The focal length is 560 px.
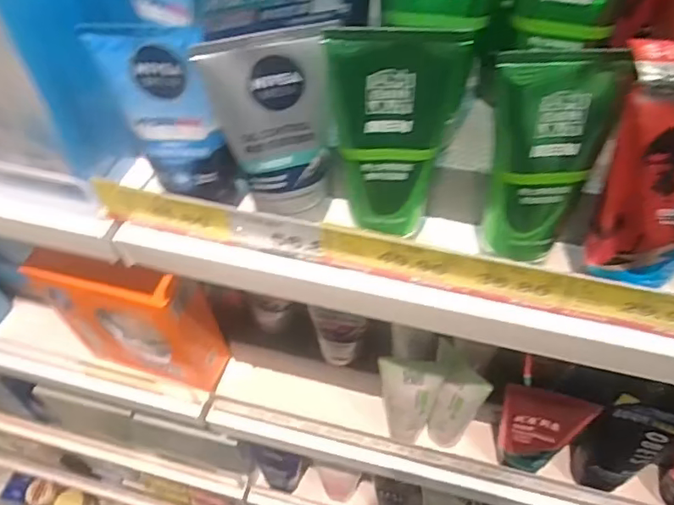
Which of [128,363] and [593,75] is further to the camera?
[128,363]

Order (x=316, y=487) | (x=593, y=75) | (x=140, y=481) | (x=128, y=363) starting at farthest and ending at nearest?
(x=140, y=481)
(x=316, y=487)
(x=128, y=363)
(x=593, y=75)

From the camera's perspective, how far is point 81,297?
0.519 meters

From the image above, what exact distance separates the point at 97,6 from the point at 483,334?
13.16 inches

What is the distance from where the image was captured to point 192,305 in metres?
0.529

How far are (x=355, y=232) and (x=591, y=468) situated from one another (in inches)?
14.28

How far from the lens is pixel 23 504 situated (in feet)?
4.377

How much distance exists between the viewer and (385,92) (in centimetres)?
27.5

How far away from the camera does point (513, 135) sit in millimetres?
275

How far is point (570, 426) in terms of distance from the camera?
1.576 feet

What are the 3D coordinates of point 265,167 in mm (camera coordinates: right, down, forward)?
(-40, -49, 322)

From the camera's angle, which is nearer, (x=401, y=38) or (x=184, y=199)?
(x=401, y=38)

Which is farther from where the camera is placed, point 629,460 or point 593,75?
point 629,460

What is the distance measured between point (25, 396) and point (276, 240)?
660mm

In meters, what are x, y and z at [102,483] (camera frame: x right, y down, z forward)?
(-0.468, 0.461, 1.144)

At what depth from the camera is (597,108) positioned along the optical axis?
0.259m

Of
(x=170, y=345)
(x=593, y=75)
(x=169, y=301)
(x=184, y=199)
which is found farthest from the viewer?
(x=170, y=345)

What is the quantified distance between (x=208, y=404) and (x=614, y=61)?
509mm

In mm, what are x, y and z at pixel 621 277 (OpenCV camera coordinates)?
(158, 14, 309)

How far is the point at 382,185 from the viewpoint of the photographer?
31.0 centimetres

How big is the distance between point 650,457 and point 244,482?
1.845 feet

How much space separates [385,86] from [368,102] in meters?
0.011

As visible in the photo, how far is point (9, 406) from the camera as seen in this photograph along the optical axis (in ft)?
2.844
